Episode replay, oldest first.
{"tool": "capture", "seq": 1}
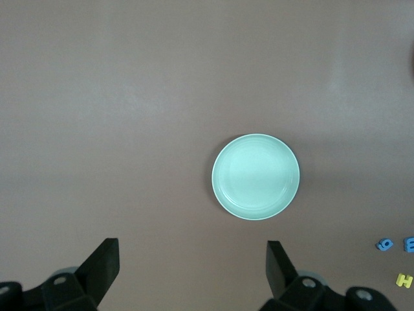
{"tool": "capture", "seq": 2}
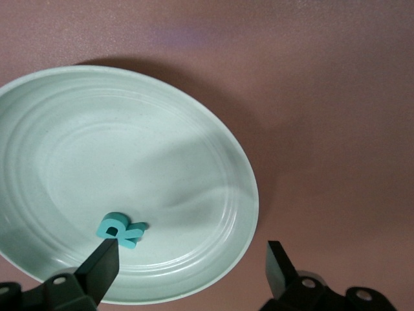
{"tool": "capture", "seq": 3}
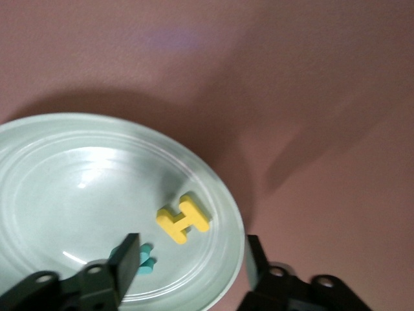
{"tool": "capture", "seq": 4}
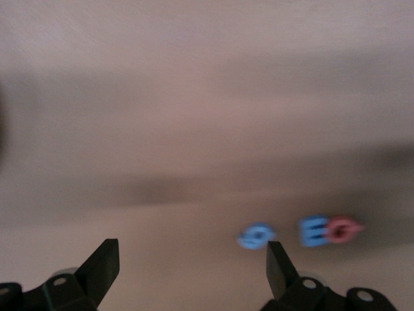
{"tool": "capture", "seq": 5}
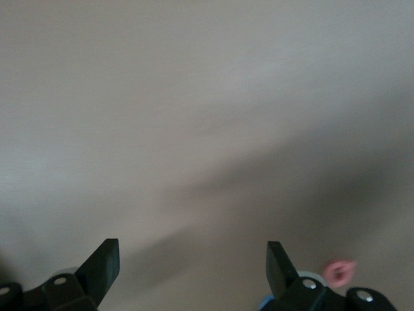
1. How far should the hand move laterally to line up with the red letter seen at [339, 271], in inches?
Right 6.7 in
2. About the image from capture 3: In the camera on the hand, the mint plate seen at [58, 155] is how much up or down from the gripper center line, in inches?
Up 2.5 in
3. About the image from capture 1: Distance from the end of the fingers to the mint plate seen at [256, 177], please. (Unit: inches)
17.4 in
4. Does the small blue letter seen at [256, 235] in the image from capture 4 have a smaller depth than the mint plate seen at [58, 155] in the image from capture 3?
No
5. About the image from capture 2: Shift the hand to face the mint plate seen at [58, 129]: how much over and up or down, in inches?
Left 3.6 in, up 3.2 in
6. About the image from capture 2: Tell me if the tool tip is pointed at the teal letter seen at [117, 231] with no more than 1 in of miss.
No
